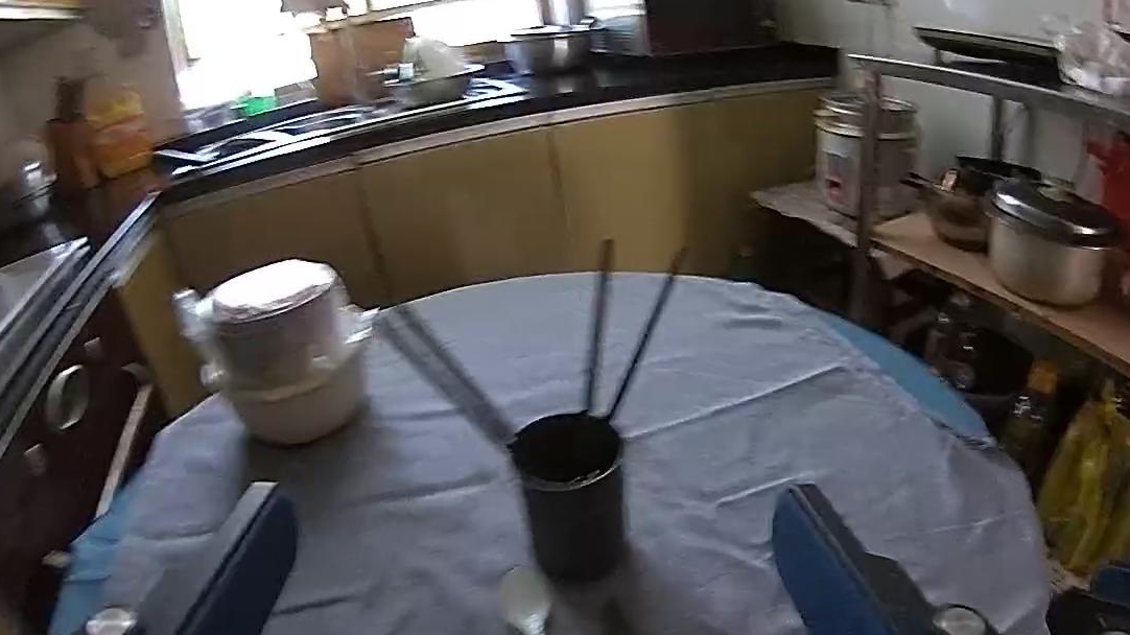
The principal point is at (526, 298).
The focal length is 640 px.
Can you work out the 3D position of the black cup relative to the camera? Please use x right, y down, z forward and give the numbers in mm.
(28, 104, 461)

